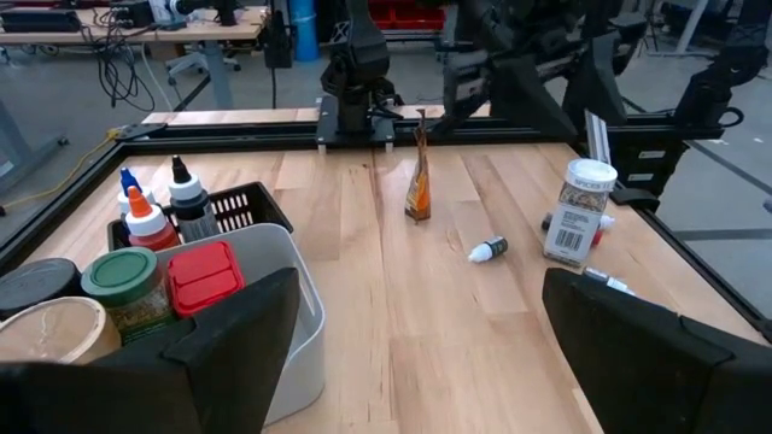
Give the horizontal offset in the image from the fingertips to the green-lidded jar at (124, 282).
17.6 cm left
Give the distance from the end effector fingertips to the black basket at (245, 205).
38.3 cm
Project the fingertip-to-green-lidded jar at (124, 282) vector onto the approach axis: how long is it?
11.8 cm
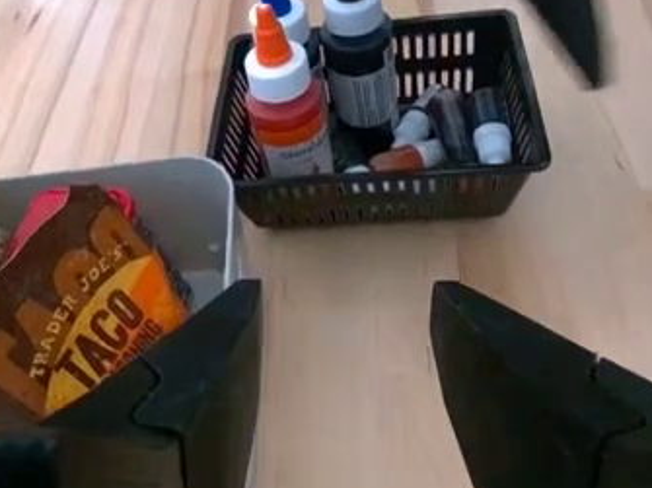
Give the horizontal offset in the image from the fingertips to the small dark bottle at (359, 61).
2.0 cm right
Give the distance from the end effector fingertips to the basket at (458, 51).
26.0 cm
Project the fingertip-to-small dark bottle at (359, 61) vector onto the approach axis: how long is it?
20.3 cm
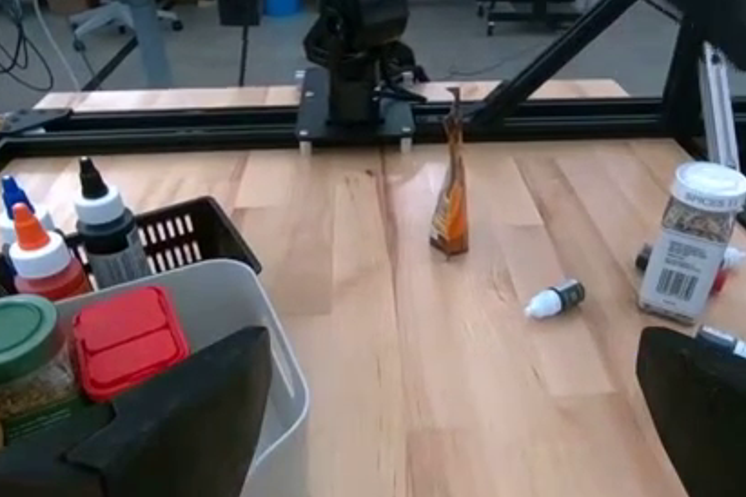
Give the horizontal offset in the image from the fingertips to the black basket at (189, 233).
17.7 cm left
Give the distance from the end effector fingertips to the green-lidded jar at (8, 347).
22.1 cm
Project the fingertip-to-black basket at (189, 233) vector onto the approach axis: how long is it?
32.9 cm
